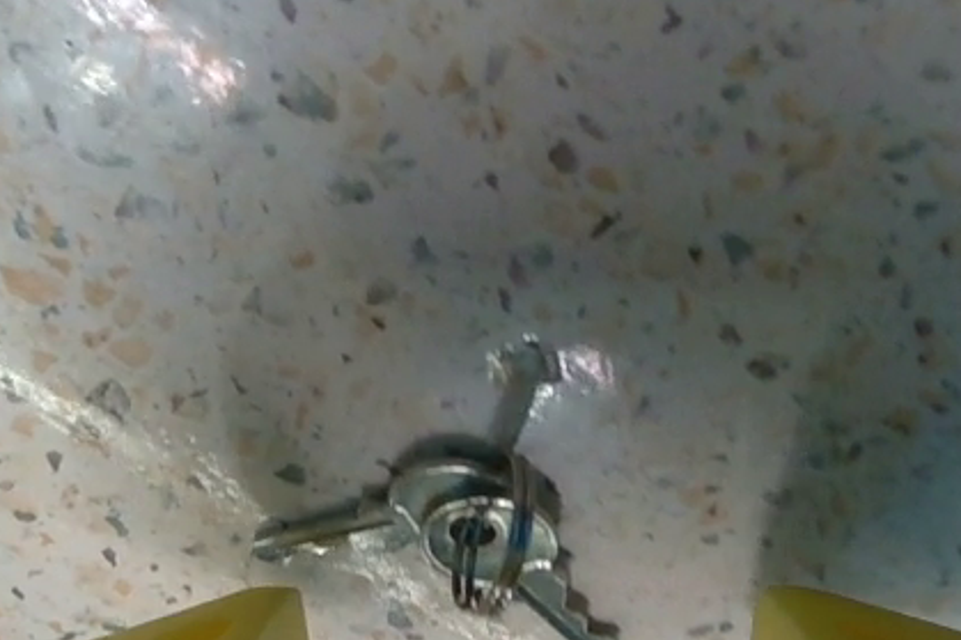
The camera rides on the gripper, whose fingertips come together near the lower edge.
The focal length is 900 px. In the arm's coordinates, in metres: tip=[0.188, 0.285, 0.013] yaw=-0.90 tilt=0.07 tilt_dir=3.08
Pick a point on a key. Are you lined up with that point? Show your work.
Key: pixel (491, 528)
Where the gripper would land: (529, 604)
Offset right in the image ≈ -0.004 m
Offset up in the image ≈ 0.011 m
Image right, in the arm's axes = (cos(yaw), sin(yaw)) = (cos(-0.90), sin(-0.90)) = (0.622, -0.783)
Image up, in the arm's axes = (-sin(yaw), cos(yaw)) = (0.783, 0.622)
Move = offset right · image right + offset up · image up = -0.004 · (0.622, -0.783) + 0.011 · (0.783, 0.622) = (0.006, 0.010) m
New position = tip + move = (0.188, 0.285) + (0.006, 0.010) = (0.194, 0.295) m
Length of the move = √(0.006² + 0.010²) = 0.012 m
Lined up (within 0.02 m)? 0.012 < 0.02, so yes
